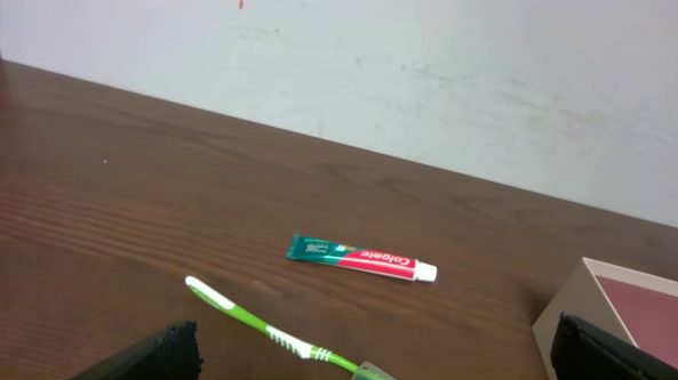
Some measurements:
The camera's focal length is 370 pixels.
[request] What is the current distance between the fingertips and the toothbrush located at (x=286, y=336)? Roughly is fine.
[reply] 8 inches.
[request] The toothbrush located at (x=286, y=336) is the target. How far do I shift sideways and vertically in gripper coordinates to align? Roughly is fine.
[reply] 2 inches left; 5 inches down.
